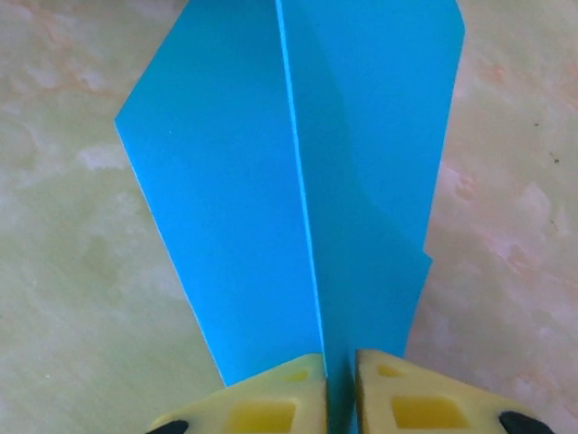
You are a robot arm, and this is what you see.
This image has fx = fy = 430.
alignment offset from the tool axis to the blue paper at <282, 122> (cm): left by 1.8 / up by 4.0
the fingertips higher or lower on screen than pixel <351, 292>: lower
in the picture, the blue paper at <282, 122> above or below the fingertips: above
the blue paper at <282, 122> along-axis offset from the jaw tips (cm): 6.1
